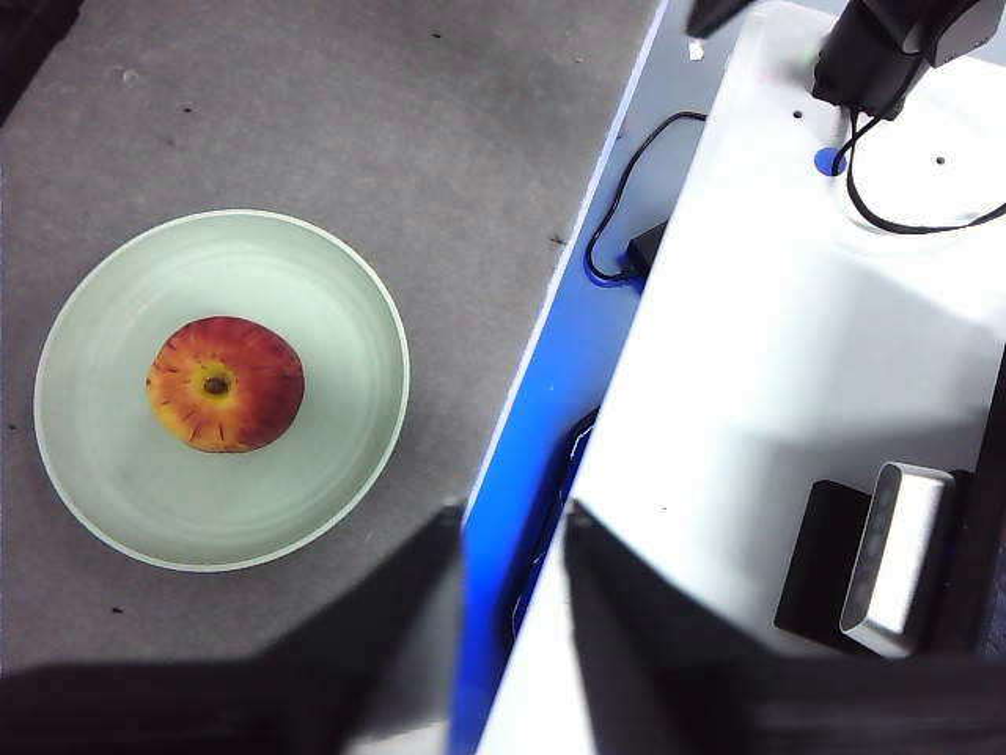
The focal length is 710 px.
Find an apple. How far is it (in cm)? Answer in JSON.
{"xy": [225, 381], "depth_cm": 37.6}
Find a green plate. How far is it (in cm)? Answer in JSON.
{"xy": [179, 507], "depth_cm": 38.9}
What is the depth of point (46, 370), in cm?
38.9
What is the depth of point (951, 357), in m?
0.421
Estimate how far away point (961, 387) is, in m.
0.416
